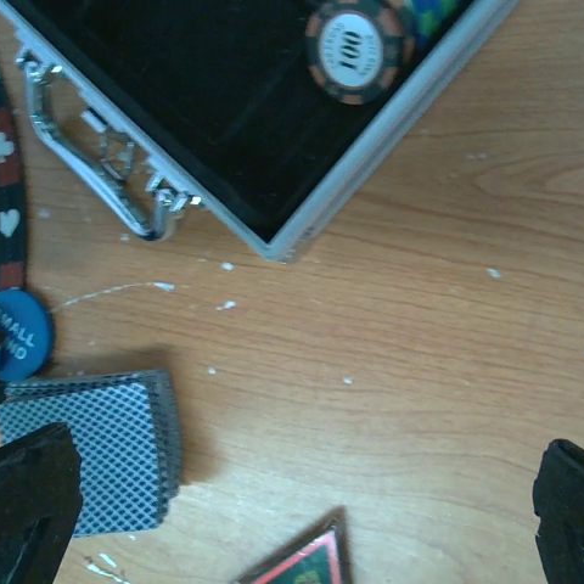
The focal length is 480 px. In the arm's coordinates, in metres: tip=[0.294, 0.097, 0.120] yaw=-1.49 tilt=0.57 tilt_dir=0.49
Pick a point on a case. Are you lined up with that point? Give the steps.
Case: at (201, 85)
Going straight down, the gripper lands at: (378, 373)
Gap right in the image ≈ -0.078 m
Gap up in the image ≈ 0.132 m
Image right, in the arm's axes = (cos(yaw), sin(yaw)) = (cos(-1.49), sin(-1.49)) = (0.081, -0.997)
Image up, in the arm's axes = (-sin(yaw), cos(yaw)) = (0.997, 0.081)
Move = gap right * image right + gap up * image up = -0.078 * (0.081, -0.997) + 0.132 * (0.997, 0.081) = (0.125, 0.088) m
New position = tip + move = (0.294, 0.097) + (0.125, 0.088) = (0.419, 0.185) m
Length of the move = sqrt(0.125^2 + 0.088^2) = 0.153 m
Lined up (within 0.02 m)? 0.153 >= 0.02, so no
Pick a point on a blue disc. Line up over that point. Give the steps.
Blue disc: at (17, 310)
Going straight down, the gripper lands at: (378, 373)
Gap right in the image ≈ -0.183 m
Gap up in the image ≈ 0.029 m
Image right, in the arm's axes = (cos(yaw), sin(yaw)) = (cos(-1.49), sin(-1.49)) = (0.081, -0.997)
Image up, in the arm's axes = (-sin(yaw), cos(yaw)) = (0.997, 0.081)
Move = gap right * image right + gap up * image up = -0.183 * (0.081, -0.997) + 0.029 * (0.997, 0.081) = (0.014, 0.185) m
New position = tip + move = (0.294, 0.097) + (0.014, 0.185) = (0.308, 0.282) m
Length of the move = sqrt(0.014^2 + 0.185^2) = 0.186 m
Lined up before moving (within 0.02 m)? 0.186 >= 0.02, so no
